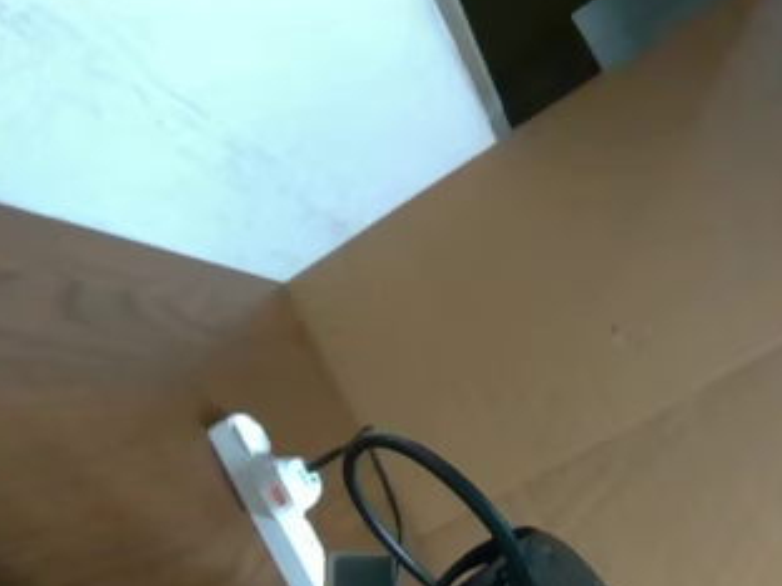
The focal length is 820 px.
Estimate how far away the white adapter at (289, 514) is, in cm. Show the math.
Real size ≈ 6.0 cm
Edges: (260, 530), (317, 499)
Size in the image = √((317 - 260)² + (530 - 499)²) = 65 px
Distance from the camera = focal length · real size / size in the image = 820 · 6.0 / 65 = 75.7 cm
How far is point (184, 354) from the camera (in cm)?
79.6
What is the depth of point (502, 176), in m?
1.10
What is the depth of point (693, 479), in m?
1.04
